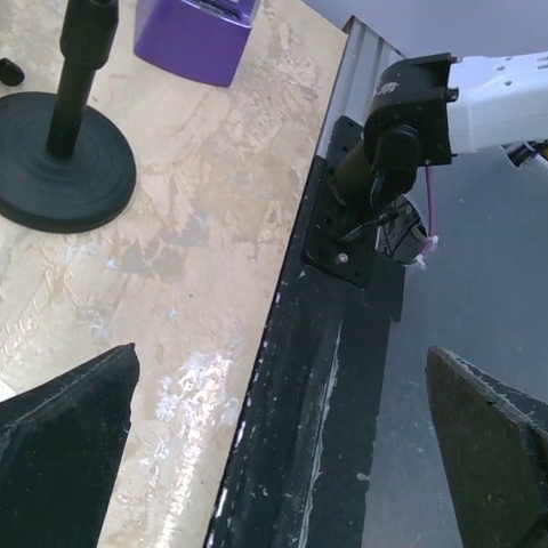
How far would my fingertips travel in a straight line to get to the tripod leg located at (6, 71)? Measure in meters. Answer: 0.330m
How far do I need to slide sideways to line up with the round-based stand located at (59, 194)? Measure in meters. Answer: 0.157m left
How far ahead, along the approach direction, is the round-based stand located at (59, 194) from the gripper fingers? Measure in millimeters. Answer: 178mm
